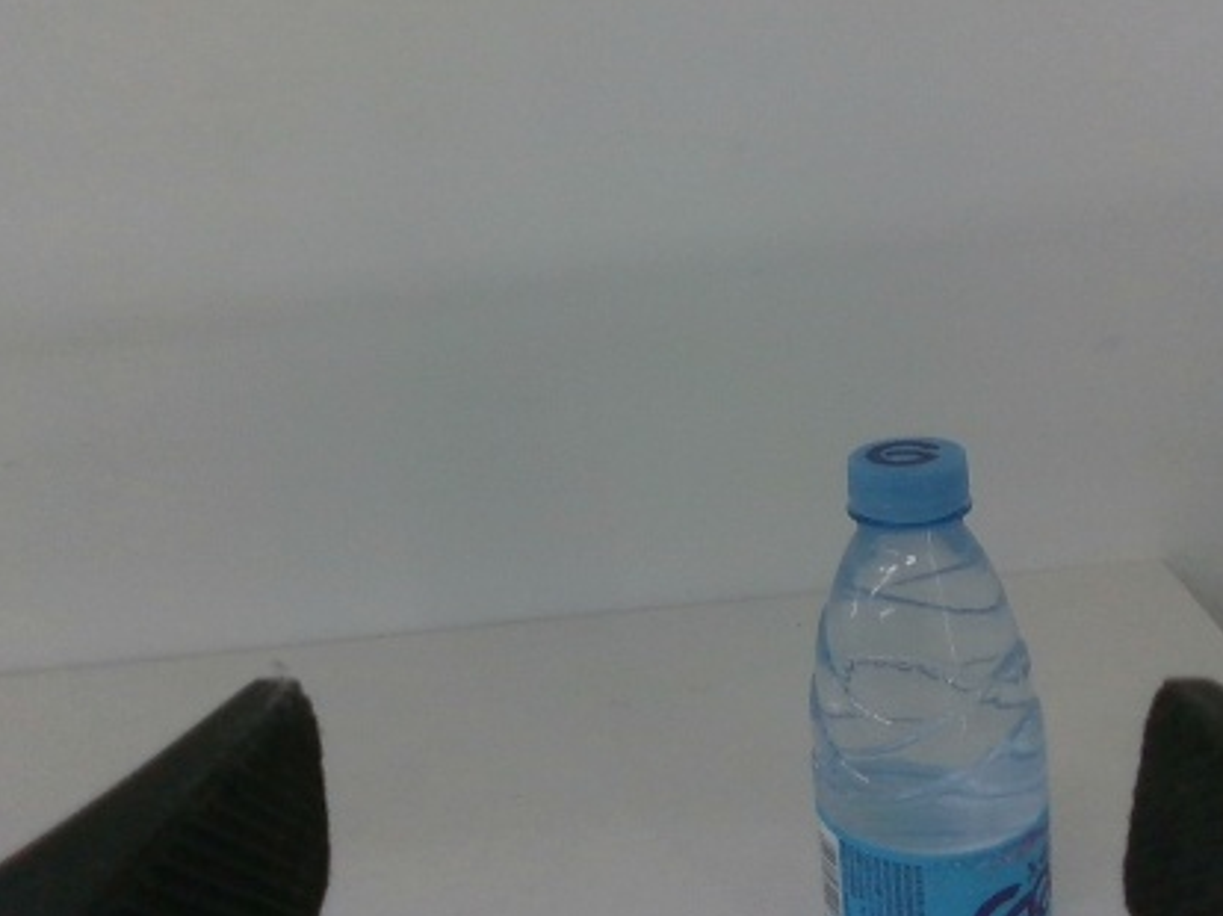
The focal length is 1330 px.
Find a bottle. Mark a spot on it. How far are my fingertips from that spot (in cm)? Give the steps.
Where the fingertips would meet: pixel (720, 792), depth ≈ 11.9 cm
Bottle: pixel (926, 704), depth ≈ 35.1 cm
Forward = object depth - fingertip depth = 35.1 - 11.9 = 23.2 cm
Right of the fingertips ≈ 6.8 cm
Down from the fingertips ≈ 4.0 cm
Total distance = √(forward² + right² + down²) = √(23.2² + 6.8² + 4.0²) = 24.5 cm
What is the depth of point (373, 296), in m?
0.622
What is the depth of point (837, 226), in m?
0.607
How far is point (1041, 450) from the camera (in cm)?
64.2
